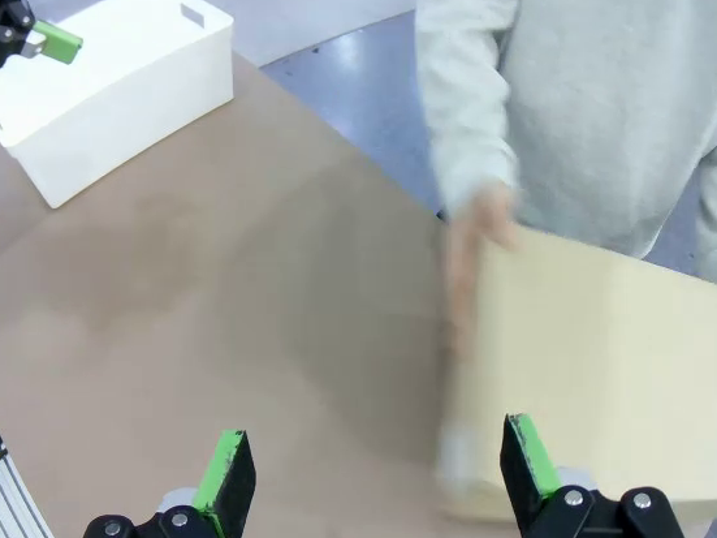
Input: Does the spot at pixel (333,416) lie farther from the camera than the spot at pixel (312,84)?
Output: No
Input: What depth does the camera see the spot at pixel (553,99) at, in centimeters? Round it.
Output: Around 49 centimetres
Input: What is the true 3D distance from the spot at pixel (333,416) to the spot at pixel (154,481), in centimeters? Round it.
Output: Around 20 centimetres
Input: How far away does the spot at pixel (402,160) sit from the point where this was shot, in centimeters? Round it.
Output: Around 201 centimetres
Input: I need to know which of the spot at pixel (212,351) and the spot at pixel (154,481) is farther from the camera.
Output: The spot at pixel (212,351)
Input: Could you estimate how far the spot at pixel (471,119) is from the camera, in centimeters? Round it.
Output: Around 44 centimetres
